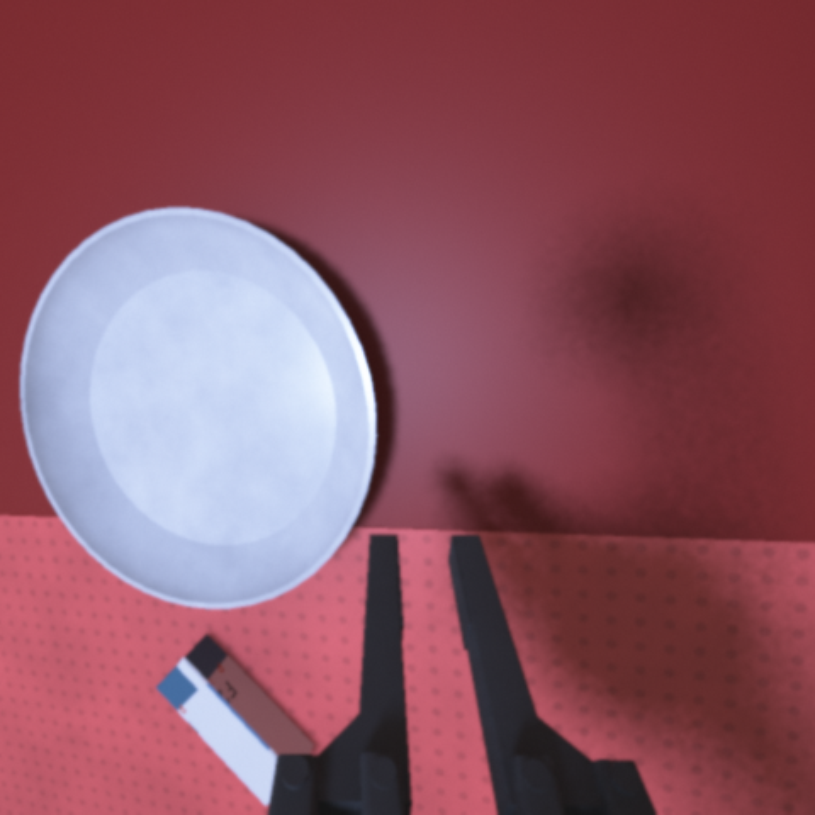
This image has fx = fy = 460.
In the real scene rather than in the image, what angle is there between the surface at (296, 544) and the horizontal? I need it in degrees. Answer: Around 39 degrees.
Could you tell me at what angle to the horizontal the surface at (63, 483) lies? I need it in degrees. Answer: Around 48 degrees.
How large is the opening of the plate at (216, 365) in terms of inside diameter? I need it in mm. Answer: Around 166 mm.
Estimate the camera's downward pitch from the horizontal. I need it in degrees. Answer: Around 78 degrees.
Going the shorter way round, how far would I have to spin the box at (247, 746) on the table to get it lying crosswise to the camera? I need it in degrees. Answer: Around 42 degrees.
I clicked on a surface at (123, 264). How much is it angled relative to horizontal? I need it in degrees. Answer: Around 40 degrees.
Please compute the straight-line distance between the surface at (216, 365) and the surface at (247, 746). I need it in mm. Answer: Around 175 mm.
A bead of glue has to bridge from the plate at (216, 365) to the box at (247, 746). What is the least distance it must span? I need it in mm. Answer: Around 28 mm.
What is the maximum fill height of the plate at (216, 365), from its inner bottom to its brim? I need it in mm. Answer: Around 18 mm.
